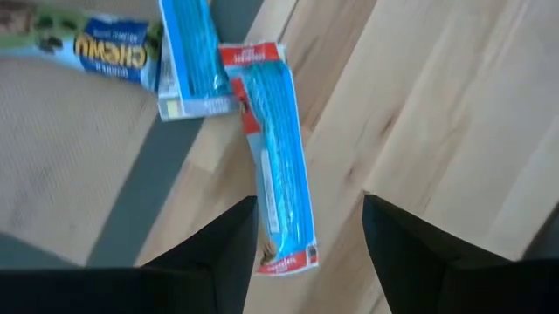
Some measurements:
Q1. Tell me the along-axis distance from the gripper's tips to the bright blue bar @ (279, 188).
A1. 1.6 in.

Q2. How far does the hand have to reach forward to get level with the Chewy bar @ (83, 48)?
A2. 2.4 in.

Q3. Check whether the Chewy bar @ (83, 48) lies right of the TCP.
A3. Nope.

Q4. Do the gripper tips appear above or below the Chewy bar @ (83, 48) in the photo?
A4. Below.

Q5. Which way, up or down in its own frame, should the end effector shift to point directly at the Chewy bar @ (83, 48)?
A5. Up.

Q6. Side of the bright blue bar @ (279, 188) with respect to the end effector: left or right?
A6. Left.

